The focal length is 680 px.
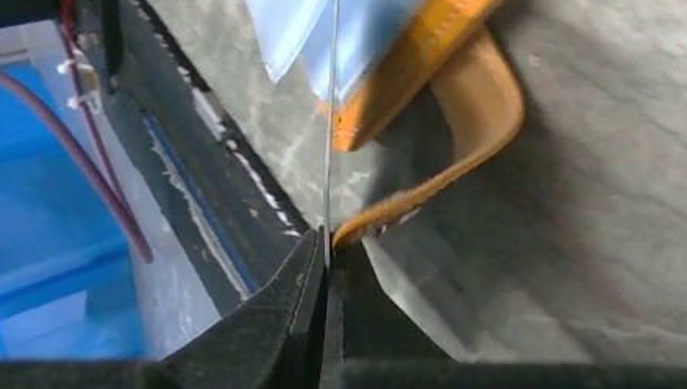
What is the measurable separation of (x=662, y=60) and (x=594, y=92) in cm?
1.5

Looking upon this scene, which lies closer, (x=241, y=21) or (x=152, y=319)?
(x=241, y=21)

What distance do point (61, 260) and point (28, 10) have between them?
191 millimetres

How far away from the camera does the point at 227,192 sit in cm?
29.7

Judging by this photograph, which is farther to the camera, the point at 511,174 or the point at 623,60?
the point at 511,174

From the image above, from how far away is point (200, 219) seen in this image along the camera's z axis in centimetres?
33.1

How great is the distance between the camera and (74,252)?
0.52 metres

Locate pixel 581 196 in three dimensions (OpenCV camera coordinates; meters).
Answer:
(0.044, 0.000, 0.123)

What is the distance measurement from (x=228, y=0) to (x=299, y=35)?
0.09 m

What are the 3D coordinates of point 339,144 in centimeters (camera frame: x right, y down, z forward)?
(-0.1, -1.3, 16.9)

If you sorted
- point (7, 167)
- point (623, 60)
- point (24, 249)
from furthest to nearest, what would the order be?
point (7, 167)
point (24, 249)
point (623, 60)

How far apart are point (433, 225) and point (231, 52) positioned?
0.12m

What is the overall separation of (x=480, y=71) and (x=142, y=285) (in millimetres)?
448

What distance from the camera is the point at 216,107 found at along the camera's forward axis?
281 mm

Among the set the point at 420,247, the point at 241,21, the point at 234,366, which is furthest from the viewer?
the point at 241,21

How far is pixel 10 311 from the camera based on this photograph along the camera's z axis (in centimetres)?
50.2

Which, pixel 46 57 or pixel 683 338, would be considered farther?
pixel 46 57

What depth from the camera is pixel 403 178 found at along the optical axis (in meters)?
0.17

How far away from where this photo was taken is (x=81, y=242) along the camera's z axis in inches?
20.65

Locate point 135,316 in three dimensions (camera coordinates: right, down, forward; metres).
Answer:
(-0.173, 0.101, 0.572)

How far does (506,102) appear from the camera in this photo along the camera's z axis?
12.7cm

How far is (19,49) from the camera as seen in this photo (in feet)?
2.22

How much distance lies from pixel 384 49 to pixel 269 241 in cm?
14.3
